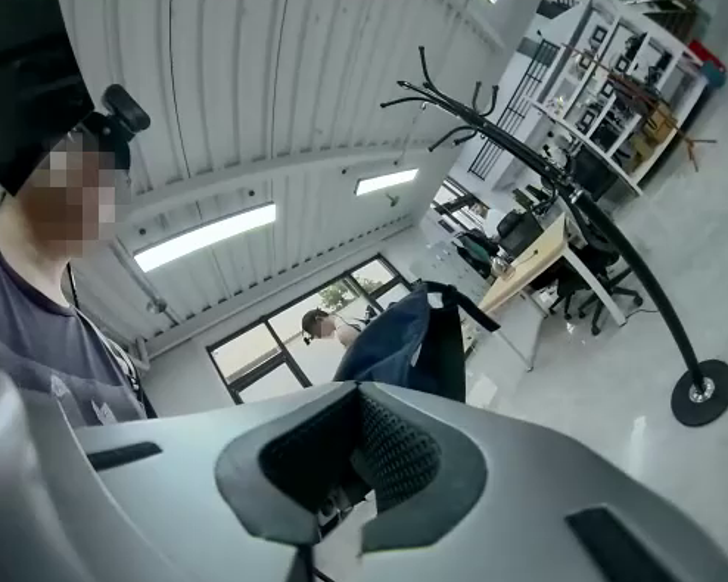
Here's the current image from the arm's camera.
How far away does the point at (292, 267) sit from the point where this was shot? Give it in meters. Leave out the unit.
3.62
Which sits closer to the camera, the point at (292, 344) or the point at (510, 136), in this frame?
point at (510, 136)
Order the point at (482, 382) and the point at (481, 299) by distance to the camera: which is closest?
point at (482, 382)
